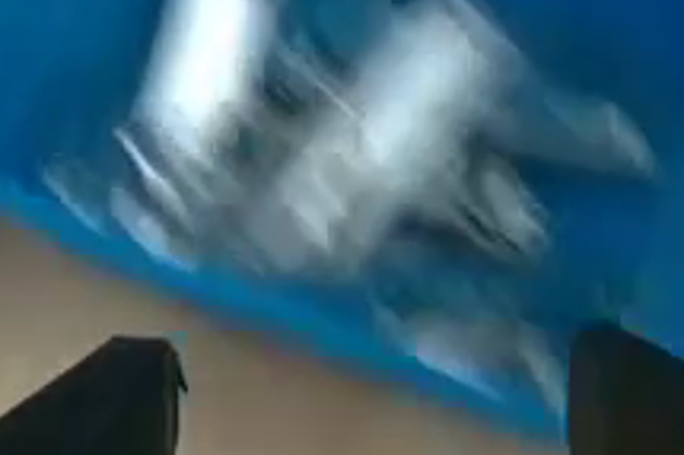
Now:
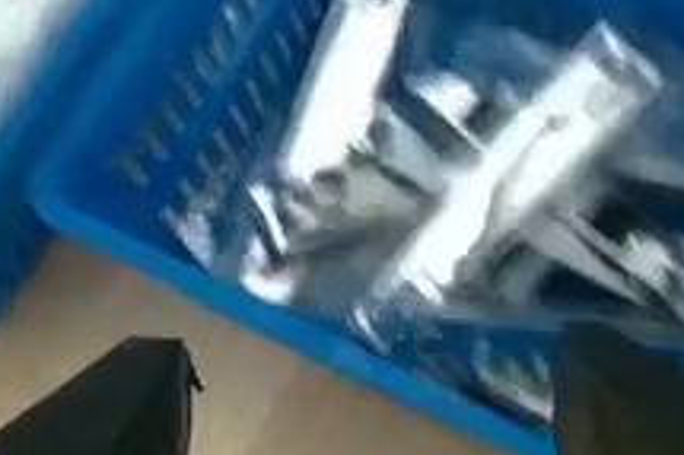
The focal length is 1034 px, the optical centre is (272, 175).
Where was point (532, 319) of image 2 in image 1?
[400, 263]
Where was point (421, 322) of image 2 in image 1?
[302, 273]
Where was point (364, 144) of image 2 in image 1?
[228, 101]
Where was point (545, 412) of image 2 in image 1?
[419, 348]
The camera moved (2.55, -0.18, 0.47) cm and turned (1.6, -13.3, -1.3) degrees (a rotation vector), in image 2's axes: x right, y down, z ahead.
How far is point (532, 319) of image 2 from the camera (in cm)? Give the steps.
Match in image 1: (400, 263)
Lens distortion: small
Corrected for the turn = (400, 263) rotated by (-1.6, 13.3, 1.3) degrees = (654, 304)
Disparity in x = 654 - 532 = 122 px
Pixels from centre = 654 - 272 = 382 px
Depth = (focal length × move right - pixels from centre × move ahead) / disparity = (1034 × 2.55 - 382 × 0.47) / 122 = (2636.7 - 179.54) / 122 = 2457.16 / 122 = 20.1 cm
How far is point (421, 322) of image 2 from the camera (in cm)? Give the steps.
Match in image 1: (302, 273)
Lens distortion: small
Corrected for the turn = (302, 273) rotated by (-1.6, 13.3, 1.3) degrees = (546, 310)
Disparity in x = 546 - 421 = 125 px
Pixels from centre = 546 - 272 = 274 px
Depth = (focal length × move right - pixels from centre × move ahead) / disparity = (1034 × 2.55 - 274 × 0.47) / 125 = (2636.7 - 128.78) / 125 = 2507.92 / 125 = 20.1 cm
